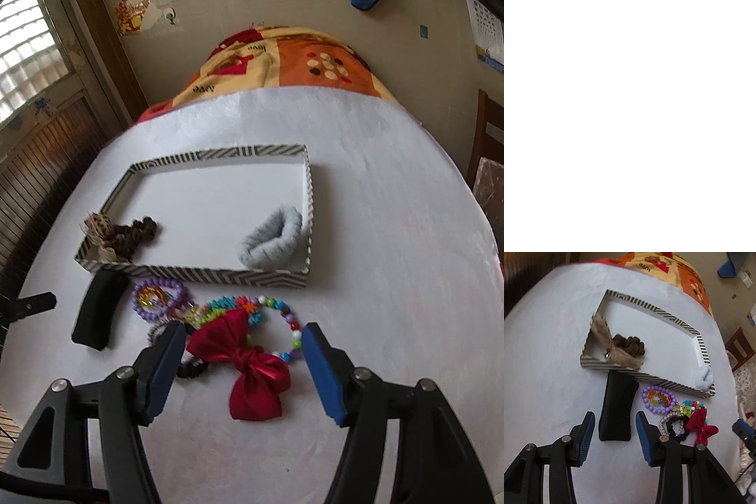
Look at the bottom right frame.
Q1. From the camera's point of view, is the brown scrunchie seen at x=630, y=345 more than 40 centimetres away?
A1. no

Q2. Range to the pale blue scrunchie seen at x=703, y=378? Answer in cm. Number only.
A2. 26.7

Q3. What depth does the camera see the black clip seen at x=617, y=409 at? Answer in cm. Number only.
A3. 17.5

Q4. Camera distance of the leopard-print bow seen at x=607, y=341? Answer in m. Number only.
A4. 0.195

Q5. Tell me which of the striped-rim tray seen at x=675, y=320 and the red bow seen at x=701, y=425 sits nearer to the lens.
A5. red bow

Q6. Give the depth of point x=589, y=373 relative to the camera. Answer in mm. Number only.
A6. 203

